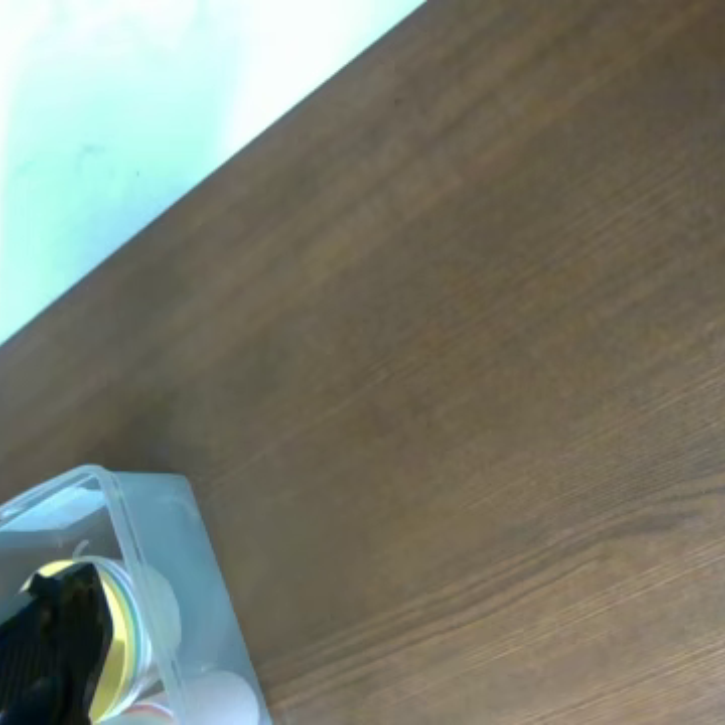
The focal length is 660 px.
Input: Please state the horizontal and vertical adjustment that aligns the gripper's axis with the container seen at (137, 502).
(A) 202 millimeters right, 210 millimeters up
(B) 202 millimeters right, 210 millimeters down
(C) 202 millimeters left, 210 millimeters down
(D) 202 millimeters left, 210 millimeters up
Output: (C) 202 millimeters left, 210 millimeters down
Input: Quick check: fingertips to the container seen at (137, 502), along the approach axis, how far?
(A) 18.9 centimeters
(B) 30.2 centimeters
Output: (B) 30.2 centimeters
